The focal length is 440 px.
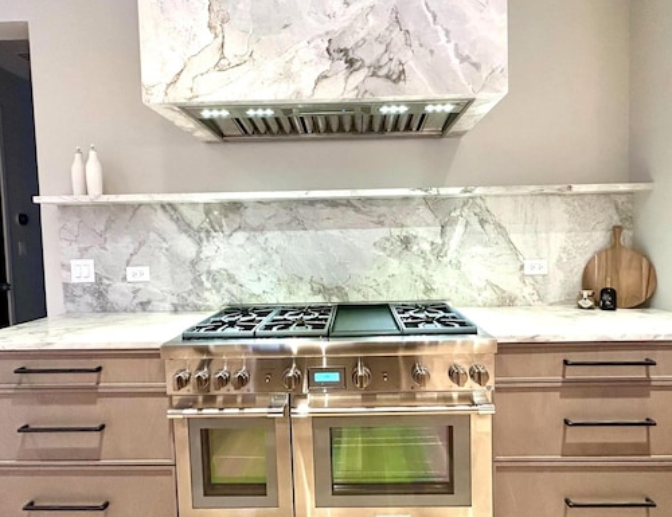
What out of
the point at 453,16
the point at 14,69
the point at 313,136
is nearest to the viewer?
the point at 453,16

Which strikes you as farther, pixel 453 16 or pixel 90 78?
pixel 90 78

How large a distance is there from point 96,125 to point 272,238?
44.0 inches

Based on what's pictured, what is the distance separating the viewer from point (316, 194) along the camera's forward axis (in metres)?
2.12

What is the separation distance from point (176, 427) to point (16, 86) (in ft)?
12.4

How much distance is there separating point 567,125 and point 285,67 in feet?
5.05

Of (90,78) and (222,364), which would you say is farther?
(90,78)

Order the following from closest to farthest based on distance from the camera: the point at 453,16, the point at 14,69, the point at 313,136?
the point at 453,16
the point at 313,136
the point at 14,69

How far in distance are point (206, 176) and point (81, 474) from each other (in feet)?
4.73

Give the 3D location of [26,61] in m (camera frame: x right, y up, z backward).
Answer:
(-2.52, 1.61, -3.49)

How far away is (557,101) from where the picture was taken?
223 centimetres

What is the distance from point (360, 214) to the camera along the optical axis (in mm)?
2293

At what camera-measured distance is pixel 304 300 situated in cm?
235

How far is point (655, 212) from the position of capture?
2087mm

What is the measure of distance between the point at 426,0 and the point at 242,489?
2.00m

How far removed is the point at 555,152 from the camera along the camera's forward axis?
226cm

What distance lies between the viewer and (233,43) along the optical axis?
5.23ft

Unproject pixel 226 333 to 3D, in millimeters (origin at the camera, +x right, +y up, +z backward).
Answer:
(-439, -297, -1785)

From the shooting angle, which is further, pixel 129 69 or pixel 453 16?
pixel 129 69

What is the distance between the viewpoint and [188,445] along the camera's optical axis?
70.3 inches

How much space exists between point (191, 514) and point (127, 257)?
127cm

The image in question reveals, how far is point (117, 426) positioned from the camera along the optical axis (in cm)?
182

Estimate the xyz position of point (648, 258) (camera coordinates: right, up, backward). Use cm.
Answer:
(154, 0, -216)
